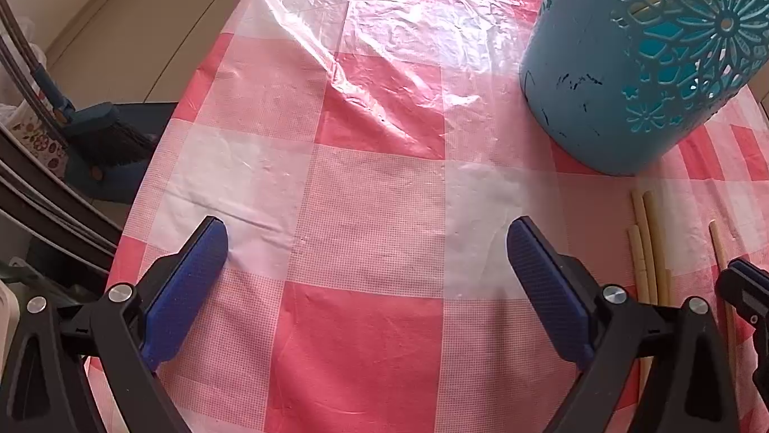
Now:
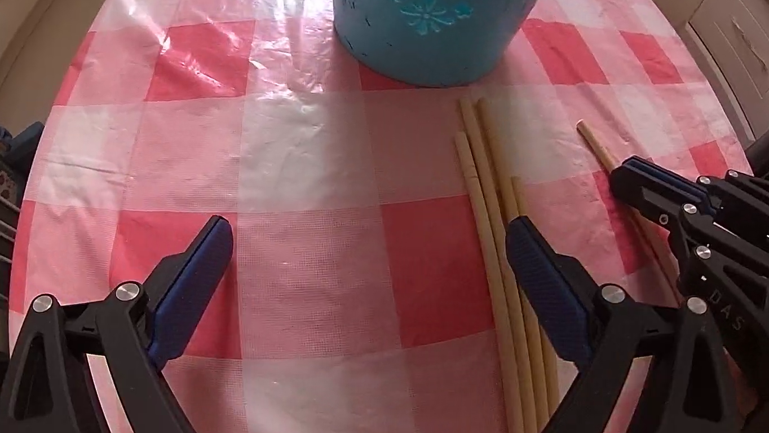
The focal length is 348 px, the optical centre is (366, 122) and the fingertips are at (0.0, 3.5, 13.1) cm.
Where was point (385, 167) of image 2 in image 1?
[578, 256]
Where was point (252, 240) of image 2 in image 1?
[459, 330]
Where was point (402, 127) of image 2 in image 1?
[590, 215]
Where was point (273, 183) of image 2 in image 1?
[480, 268]
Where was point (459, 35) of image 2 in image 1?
[655, 136]
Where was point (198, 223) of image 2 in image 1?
[398, 310]
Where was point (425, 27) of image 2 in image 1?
[639, 126]
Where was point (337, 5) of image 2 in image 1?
[539, 74]
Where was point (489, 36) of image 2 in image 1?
[674, 139]
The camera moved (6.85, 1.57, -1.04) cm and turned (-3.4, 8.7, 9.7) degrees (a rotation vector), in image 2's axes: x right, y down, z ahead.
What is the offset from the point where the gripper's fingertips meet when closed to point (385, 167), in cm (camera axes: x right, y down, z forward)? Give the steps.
Same point in image 1: (578, 256)
Lens distortion: too large to triangulate
Estimated depth ≈ 14.2 cm
Right of the camera = (x - centre x) * depth / focal length = (385 - 366) * 14.2 / 348 = 0.8 cm
Down from the camera = (y - centre y) * depth / focal length = (167 - 122) * 14.2 / 348 = 1.8 cm
From the fingertips = (right, down, depth) - fingertips = (0.8, 1.8, 14.2) - (0.0, 3.5, 13.1) = (0.8, -1.7, 1.1) cm
Would the fingertips close on that exact spot? no
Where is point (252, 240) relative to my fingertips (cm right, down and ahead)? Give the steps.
Same point in image 1: (459, 330)
Lens distortion: too large to triangulate
Estimated depth ≈ 11.8 cm
Right of the camera ≈ -4.2 cm
Down from the camera ≈ 4.4 cm
From the fingertips = (right, down, depth) - fingertips = (-4.2, 4.4, 11.8) - (0.0, 3.5, 13.1) = (-4.2, 0.9, -1.3) cm
Would the fingertips close on that exact spot? maybe
